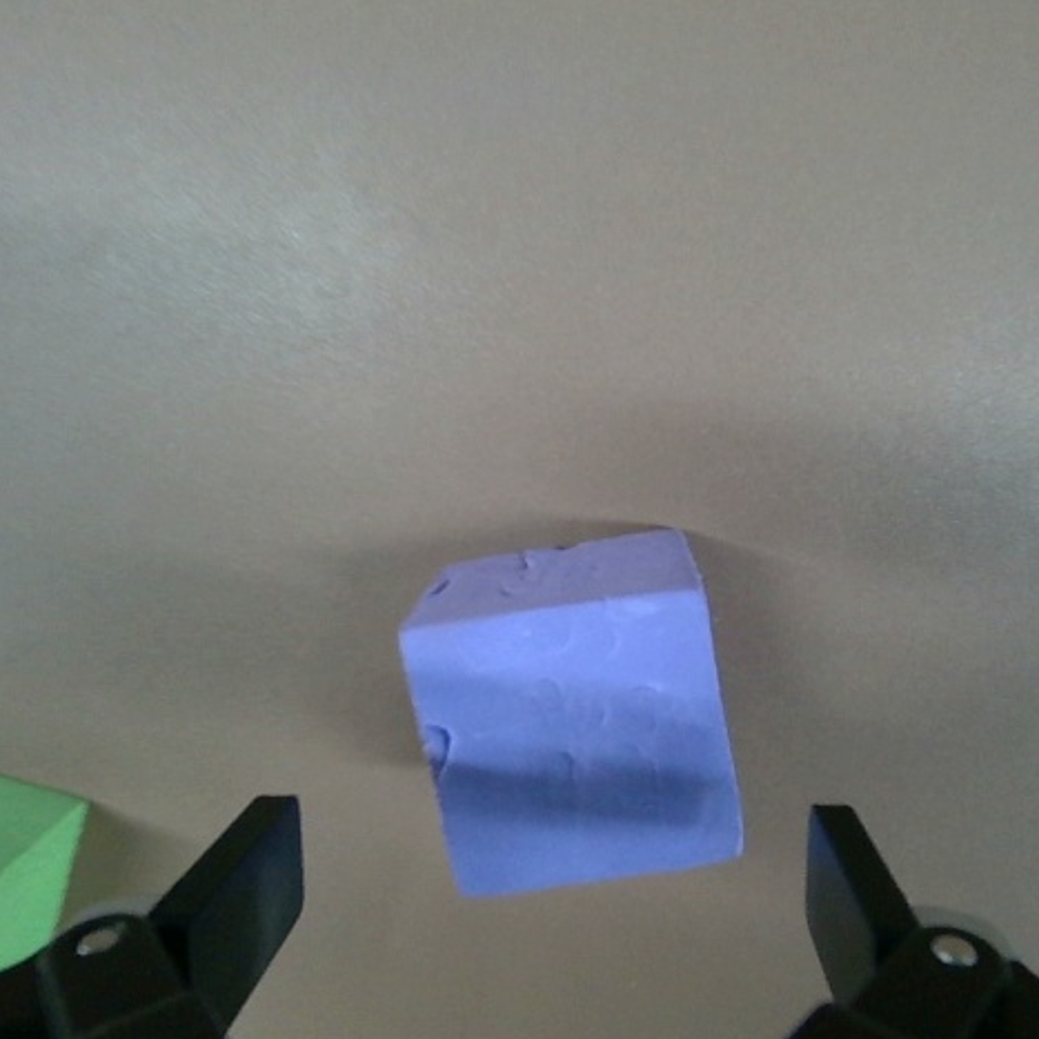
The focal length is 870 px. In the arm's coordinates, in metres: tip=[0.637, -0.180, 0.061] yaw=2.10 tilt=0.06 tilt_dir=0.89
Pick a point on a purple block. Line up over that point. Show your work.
Purple block: at (561, 666)
Where the gripper would land: (557, 825)
Gap right in the image: about 0.001 m
Gap up in the image: about 0.034 m
Image right, in the arm's axes = (cos(yaw), sin(yaw)) = (cos(2.10), sin(2.10)) = (-0.505, 0.863)
Image up, in the arm's axes = (-sin(yaw), cos(yaw)) = (-0.863, -0.505)
Move = gap right * image right + gap up * image up = 0.001 * (-0.505, 0.863) + 0.034 * (-0.863, -0.505) = (-0.030, -0.016) m
Goal = tip + move = (0.637, -0.180) + (-0.030, -0.016) = (0.607, -0.196) m
Length of the move = sqrt((-0.030)^2 + (-0.016)^2) = 0.034 m
Already lined up (within 0.02 m)? 0.034 >= 0.02, so no
